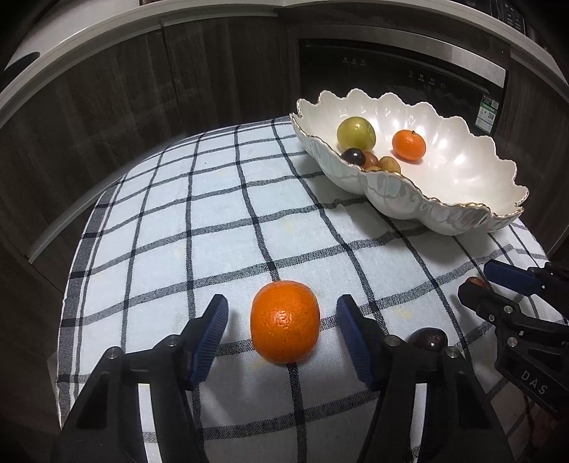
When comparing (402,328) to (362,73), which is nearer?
(402,328)

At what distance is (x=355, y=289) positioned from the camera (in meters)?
0.145

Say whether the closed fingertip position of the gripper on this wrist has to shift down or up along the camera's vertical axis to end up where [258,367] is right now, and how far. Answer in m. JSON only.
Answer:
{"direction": "down", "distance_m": 0.040}

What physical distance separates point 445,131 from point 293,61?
55.9 cm

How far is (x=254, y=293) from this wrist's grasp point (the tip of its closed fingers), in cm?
2.6

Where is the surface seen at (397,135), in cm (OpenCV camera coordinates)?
(14.7, -13.5, 22.5)

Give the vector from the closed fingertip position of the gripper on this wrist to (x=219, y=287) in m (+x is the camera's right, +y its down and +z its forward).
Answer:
(-0.045, -0.002, 0.020)

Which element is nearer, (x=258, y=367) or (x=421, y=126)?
(x=258, y=367)

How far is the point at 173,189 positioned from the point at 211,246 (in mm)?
112

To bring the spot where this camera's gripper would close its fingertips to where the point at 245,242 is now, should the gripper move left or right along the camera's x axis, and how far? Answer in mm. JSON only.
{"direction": "left", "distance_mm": 29}

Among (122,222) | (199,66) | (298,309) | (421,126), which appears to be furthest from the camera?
(199,66)

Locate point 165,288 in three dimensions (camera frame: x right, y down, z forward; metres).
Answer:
(-0.090, 0.035, 0.150)

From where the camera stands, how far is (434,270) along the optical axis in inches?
5.80

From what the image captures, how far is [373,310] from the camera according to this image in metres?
0.134

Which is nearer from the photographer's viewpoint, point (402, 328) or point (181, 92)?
point (402, 328)

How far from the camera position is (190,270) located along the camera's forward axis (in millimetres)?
160

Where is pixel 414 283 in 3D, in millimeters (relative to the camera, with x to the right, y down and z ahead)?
(101, 31, 143)

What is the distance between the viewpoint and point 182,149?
0.302 metres

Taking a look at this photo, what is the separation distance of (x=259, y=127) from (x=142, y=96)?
1.061 feet

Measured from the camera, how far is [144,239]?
18.3 cm

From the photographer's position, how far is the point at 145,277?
15.6 centimetres

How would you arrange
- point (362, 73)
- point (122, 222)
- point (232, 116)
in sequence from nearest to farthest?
point (122, 222) < point (362, 73) < point (232, 116)

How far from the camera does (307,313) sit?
0.334ft

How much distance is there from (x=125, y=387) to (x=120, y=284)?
0.449 feet

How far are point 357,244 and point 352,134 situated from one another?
135 mm

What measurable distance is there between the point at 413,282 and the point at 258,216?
0.469 feet

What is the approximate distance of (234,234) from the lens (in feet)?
0.599
